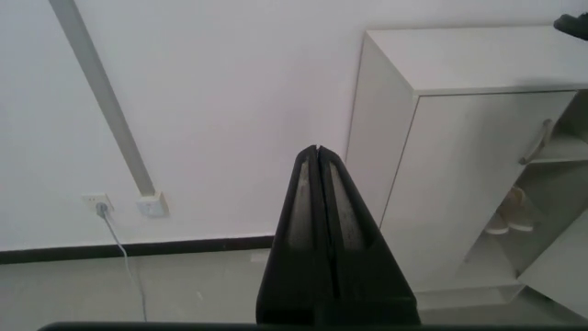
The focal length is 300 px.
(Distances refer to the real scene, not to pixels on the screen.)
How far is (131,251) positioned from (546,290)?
1.357 meters

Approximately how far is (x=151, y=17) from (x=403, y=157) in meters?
0.564

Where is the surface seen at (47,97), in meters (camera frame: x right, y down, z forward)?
(-0.574, -0.169, 0.703)

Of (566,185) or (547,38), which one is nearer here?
(547,38)

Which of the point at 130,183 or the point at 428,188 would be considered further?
the point at 130,183

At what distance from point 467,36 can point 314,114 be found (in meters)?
0.368

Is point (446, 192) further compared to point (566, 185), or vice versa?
point (566, 185)

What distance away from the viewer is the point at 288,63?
69.7cm

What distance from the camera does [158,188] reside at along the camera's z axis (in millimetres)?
915

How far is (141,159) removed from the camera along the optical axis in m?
0.837

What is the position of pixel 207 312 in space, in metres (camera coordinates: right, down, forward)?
(-0.285, 0.475, 1.003)

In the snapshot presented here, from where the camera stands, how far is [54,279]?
3.497ft

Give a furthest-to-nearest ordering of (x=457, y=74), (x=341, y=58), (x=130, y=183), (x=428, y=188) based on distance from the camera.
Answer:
1. (x=130, y=183)
2. (x=341, y=58)
3. (x=428, y=188)
4. (x=457, y=74)

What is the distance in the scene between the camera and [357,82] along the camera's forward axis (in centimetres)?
73.5

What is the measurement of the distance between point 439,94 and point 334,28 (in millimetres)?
317

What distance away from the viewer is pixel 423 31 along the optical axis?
2.070ft

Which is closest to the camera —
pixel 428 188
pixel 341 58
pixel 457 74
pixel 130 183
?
pixel 457 74

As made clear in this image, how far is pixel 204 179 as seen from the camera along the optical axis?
90.9cm

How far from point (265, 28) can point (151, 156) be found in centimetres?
46.8

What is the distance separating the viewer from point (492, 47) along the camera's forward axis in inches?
22.15

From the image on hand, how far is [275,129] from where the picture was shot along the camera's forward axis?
0.807 metres

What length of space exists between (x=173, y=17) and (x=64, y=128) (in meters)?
0.417

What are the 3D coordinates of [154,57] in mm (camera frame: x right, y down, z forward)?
(-302, -245, 660)
